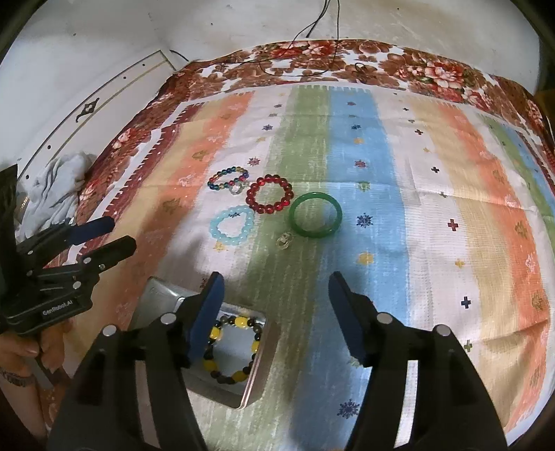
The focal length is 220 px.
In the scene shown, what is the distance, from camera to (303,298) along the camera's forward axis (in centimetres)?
23.4

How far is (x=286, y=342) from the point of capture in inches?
8.16

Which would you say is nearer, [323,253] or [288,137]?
[323,253]

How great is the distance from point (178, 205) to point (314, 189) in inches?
9.33

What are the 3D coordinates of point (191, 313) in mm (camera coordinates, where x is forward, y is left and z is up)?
(80, 37, -37)

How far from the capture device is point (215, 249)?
290 mm

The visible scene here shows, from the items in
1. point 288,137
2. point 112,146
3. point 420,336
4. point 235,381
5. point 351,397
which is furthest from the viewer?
point 112,146

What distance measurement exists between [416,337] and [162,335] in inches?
3.91

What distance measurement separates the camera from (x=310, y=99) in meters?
0.485

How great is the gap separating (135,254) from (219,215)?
0.546 feet

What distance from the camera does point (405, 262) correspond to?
0.751 ft

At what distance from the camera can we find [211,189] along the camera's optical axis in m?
0.361

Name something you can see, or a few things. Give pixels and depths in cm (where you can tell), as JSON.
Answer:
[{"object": "metal tin", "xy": [258, 362], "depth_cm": 14.6}, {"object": "striped cloth", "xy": [417, 207], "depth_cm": 26.6}, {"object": "yellow-and-black bead bracelet", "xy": [230, 347]}, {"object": "green bangle", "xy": [315, 215]}, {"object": "small clear ring", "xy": [285, 239]}]

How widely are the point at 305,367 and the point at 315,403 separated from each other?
4.4 centimetres

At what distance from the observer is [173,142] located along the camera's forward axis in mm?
494

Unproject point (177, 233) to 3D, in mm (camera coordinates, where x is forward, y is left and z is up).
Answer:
(317, 160, -12)

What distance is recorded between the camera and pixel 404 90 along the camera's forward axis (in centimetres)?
48.0

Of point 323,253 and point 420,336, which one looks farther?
point 323,253
